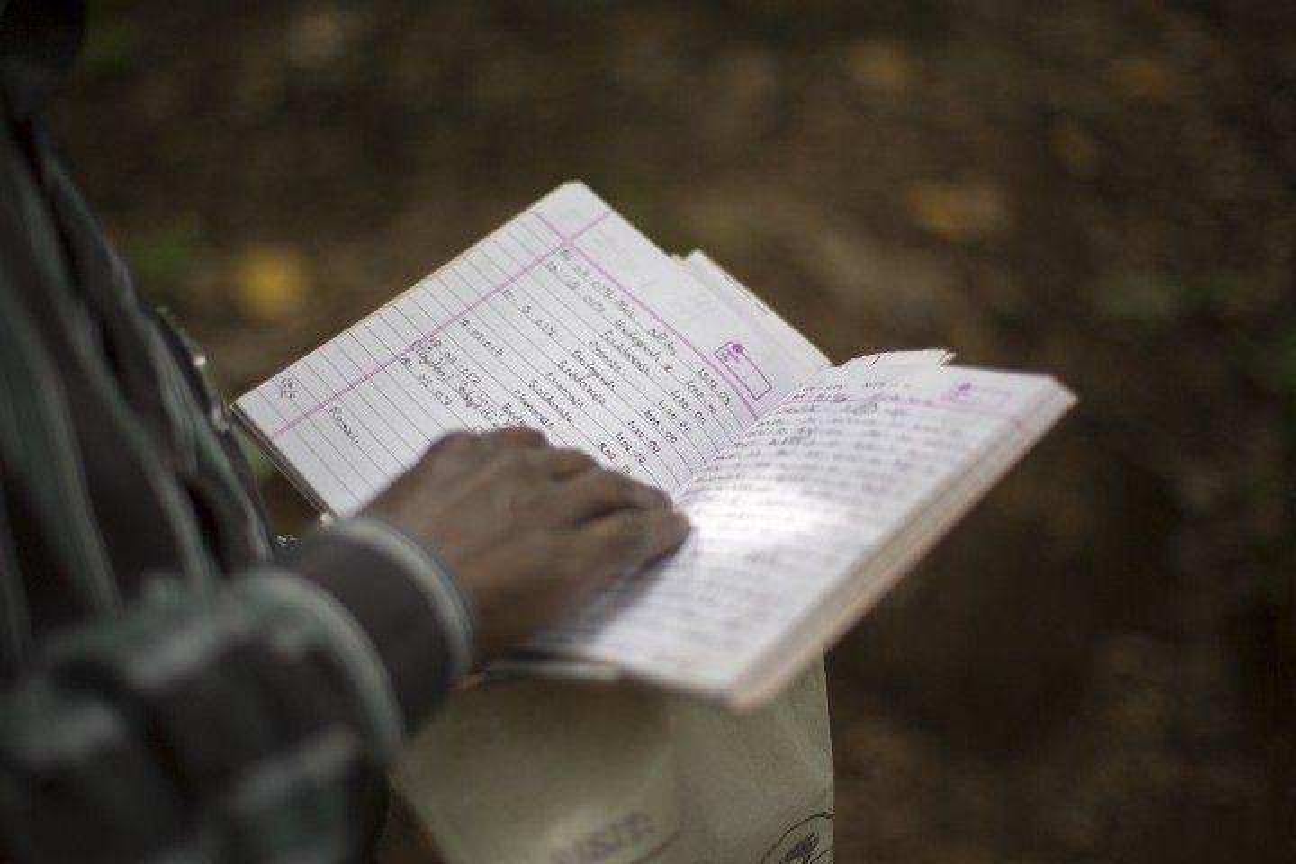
Held next to each other, which is bigger, the yellow leaf on ground at pixel x=958, y=209 or the open notebook? Answer: The open notebook
Distance, the yellow leaf on ground at pixel x=958, y=209 to the ruled notebook page at pixel x=531, y=362? Answer: 79.6cm
Give me the range from the camera to the open notebook. Answer: 91.4cm
What's farther from the viewpoint: the ruled notebook page at pixel x=531, y=362 or the yellow leaf on ground at pixel x=958, y=209? Answer: The yellow leaf on ground
